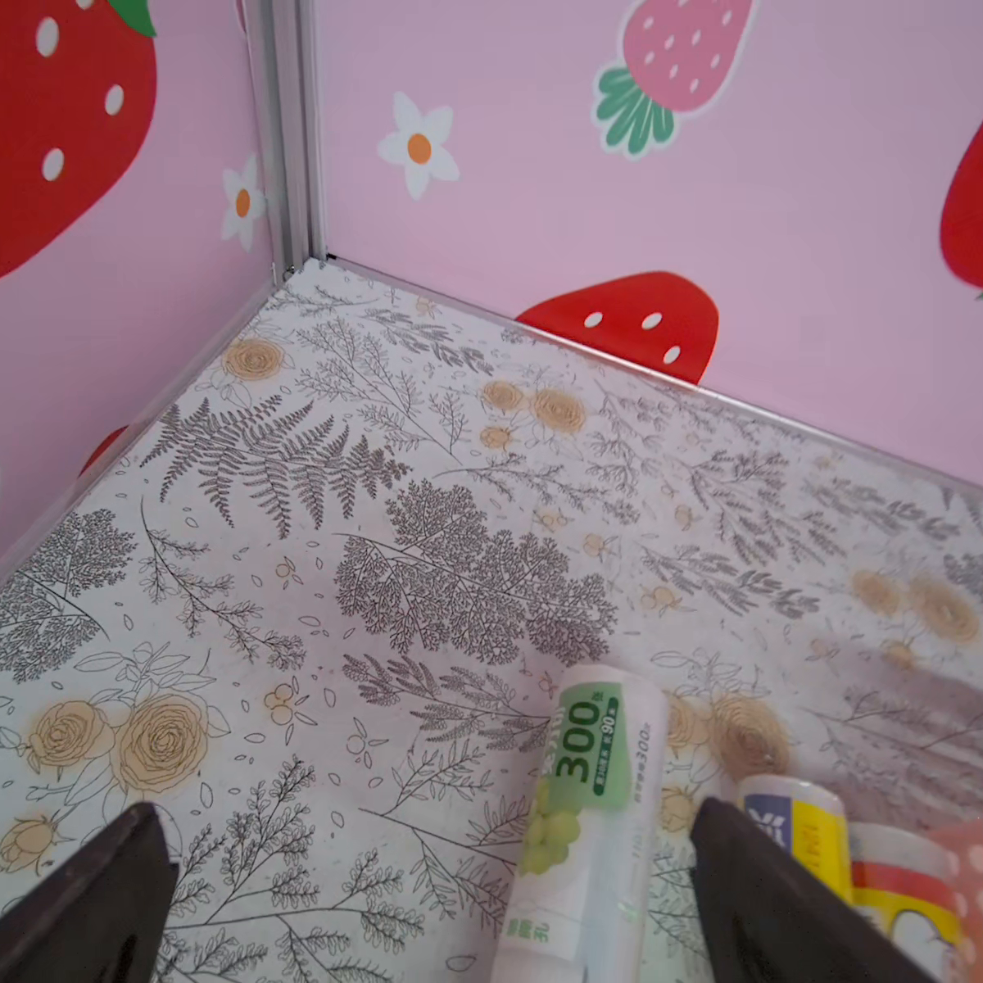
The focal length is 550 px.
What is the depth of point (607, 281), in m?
0.42
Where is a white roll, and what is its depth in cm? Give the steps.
Pixel: (591, 816)
Opposite edges: (528, 821), (655, 835)
Apparent span = sqrt((655 - 528)^2 + (835 - 821)^2) = 128 px
Physical span ≈ 4.7 cm
Distance = focal length * physical span / apparent span = 550 * 4.7 / 128 = 20.2 cm
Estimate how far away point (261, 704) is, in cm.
25.8
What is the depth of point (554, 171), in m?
0.39
